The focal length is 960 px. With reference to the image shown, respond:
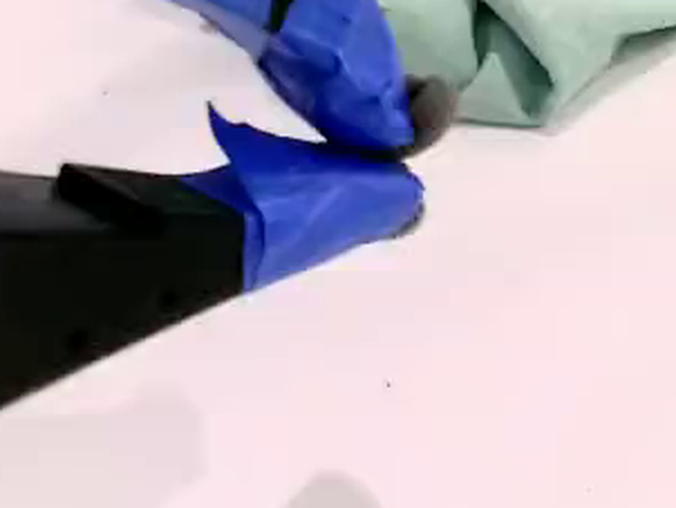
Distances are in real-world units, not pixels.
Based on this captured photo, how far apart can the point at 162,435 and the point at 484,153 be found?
0.086 meters

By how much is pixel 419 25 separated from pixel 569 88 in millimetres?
34

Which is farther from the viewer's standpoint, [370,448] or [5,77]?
[5,77]

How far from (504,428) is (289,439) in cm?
3.2

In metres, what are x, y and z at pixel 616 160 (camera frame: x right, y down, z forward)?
(0.057, -0.021, 0.190)

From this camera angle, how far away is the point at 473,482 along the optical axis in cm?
13.9

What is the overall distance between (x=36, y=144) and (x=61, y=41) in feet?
0.162

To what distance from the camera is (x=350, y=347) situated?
0.162 m

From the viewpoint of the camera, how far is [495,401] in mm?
149

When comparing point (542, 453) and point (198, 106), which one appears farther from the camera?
point (198, 106)

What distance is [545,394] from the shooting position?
14.8cm

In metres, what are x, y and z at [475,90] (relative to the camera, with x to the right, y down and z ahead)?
(0.029, -0.038, 0.199)

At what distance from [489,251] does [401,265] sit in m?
0.016

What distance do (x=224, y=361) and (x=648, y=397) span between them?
6.8 centimetres

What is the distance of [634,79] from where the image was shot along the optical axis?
0.210 metres

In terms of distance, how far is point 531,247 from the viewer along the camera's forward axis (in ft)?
0.569

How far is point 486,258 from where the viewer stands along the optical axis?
17.3 centimetres

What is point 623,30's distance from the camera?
0.201 metres

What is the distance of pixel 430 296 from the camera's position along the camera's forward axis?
0.551ft

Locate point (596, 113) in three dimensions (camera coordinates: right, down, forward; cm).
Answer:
(5.6, -3.4, 20.2)

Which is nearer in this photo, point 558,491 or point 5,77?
point 558,491
